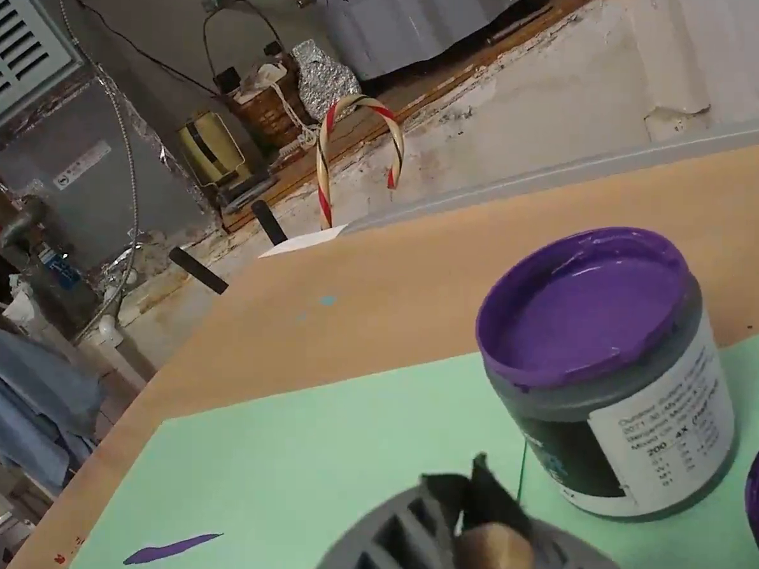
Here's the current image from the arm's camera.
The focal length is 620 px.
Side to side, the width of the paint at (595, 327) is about 0.065 m.
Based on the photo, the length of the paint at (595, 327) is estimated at 0.100 m.
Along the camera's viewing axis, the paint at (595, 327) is 0.195 m out.
